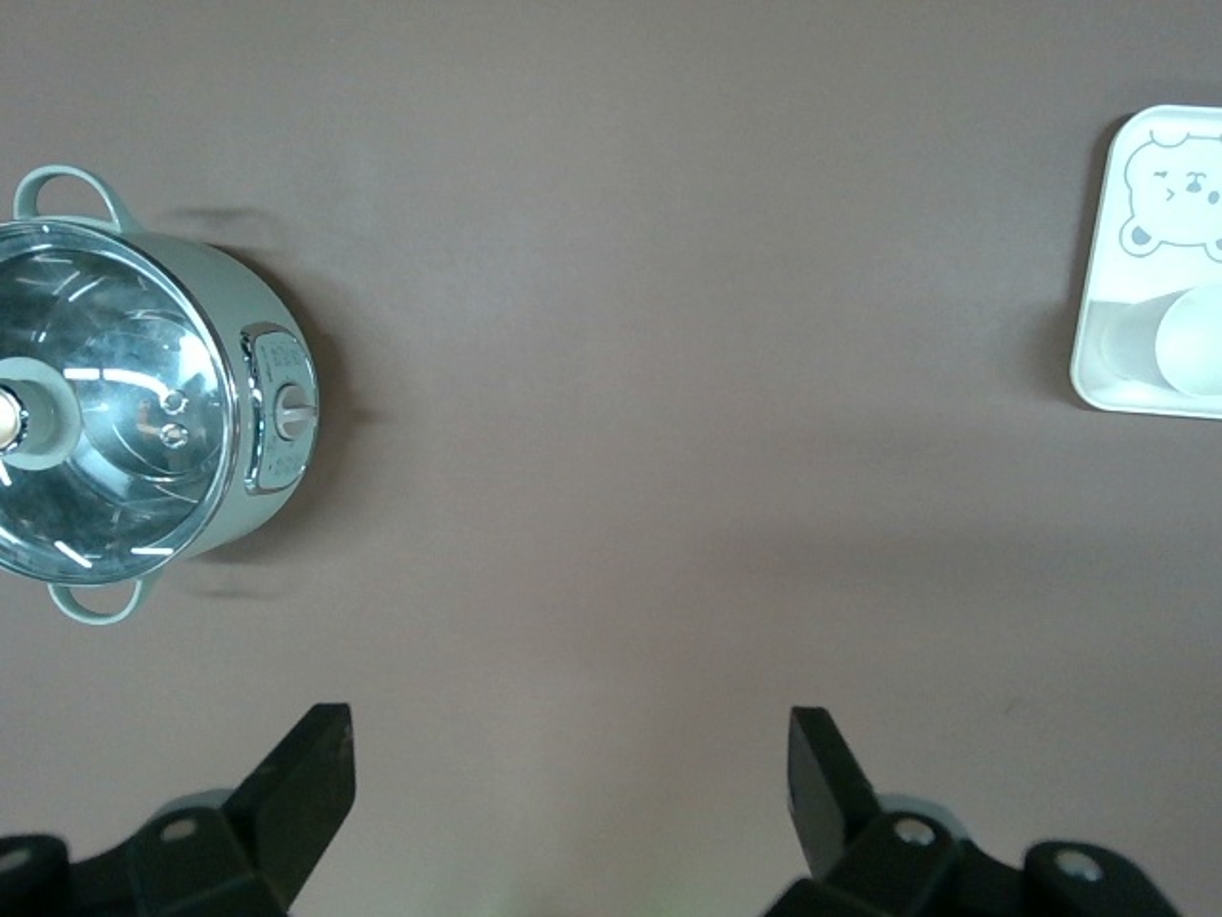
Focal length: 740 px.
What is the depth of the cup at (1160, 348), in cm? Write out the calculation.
True size ≈ 6.1 cm
Endpoints: (1160, 297), (1160, 386)
Apparent size = 386 - 297 = 89 px
Distance = focal length × true size / apparent size = 740 × 6.1 / 89 = 50.7 cm
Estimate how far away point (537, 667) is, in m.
0.638
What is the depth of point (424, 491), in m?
0.619
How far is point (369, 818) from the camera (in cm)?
67.2
